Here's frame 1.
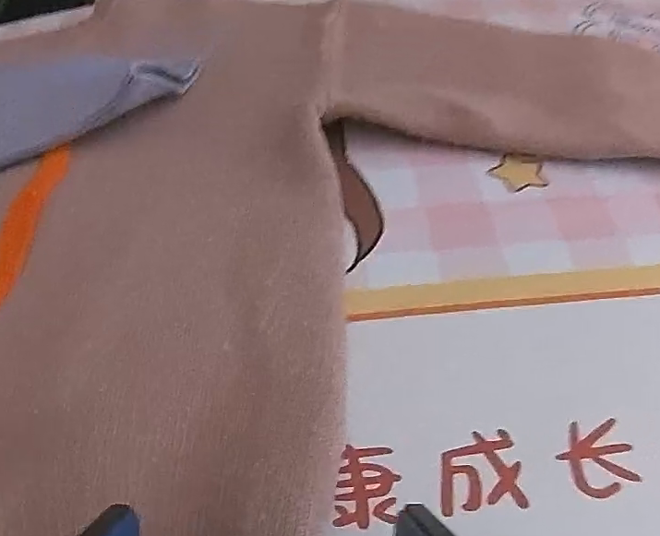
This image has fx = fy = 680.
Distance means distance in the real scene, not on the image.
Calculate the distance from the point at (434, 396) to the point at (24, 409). 13.2 centimetres
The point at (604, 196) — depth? 27.6 centimetres
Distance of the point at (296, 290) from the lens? 23.4 centimetres
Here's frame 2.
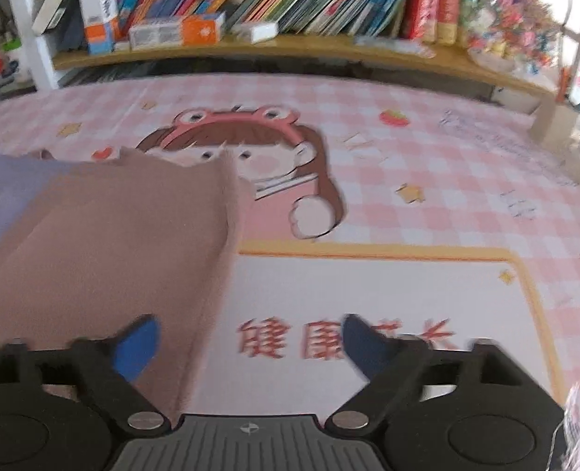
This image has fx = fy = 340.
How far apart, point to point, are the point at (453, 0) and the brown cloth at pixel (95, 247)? 65.1 centimetres
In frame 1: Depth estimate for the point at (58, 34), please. 41.9 centimetres
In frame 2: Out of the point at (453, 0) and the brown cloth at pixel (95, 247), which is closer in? the brown cloth at pixel (95, 247)
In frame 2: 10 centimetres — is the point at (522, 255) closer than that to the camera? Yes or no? no
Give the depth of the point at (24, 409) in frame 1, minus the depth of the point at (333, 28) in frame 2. -27.9 centimetres
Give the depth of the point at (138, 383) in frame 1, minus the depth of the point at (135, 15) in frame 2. -24.4 centimetres
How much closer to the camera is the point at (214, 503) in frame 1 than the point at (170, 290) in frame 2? 2.9 centimetres
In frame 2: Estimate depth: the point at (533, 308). 21.5 centimetres
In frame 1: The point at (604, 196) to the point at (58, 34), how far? 35.0 centimetres
